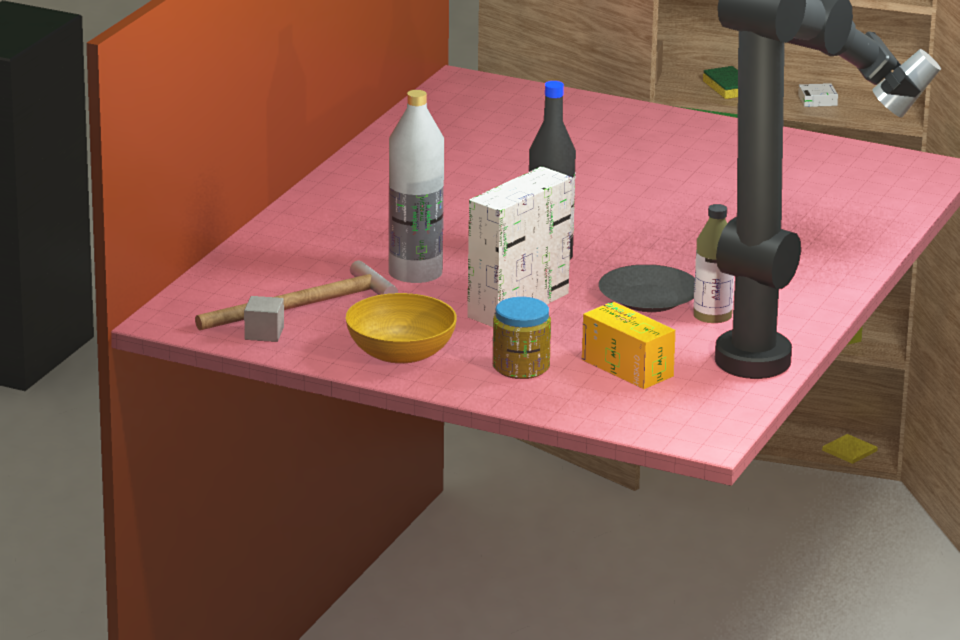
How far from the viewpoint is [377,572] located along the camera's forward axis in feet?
21.785

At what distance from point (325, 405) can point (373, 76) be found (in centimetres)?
59.6

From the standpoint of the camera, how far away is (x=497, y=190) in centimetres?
551.0

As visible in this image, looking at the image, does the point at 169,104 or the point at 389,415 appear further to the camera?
the point at 389,415

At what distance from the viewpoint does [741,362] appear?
5377 millimetres

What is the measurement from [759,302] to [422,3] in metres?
1.271

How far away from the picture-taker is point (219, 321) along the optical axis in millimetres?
5510

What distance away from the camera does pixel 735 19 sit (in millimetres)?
5138

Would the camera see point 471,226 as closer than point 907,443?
Yes

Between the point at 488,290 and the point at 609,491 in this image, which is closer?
the point at 488,290

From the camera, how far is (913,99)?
5.631 metres

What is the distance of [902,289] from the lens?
6.996 meters

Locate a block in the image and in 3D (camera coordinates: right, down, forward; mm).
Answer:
(264, 318), at (-334, -2, 5462)

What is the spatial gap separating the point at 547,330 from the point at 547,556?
1.414 metres

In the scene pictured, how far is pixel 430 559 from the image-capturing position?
6.687 metres

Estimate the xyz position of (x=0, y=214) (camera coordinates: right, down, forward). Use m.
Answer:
(-0.968, -0.213, 7.126)

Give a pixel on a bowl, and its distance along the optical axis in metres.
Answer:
(401,326), 5.499 metres

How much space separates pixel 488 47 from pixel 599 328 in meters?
1.548

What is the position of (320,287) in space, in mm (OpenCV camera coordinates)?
(-253, -52, 5599)
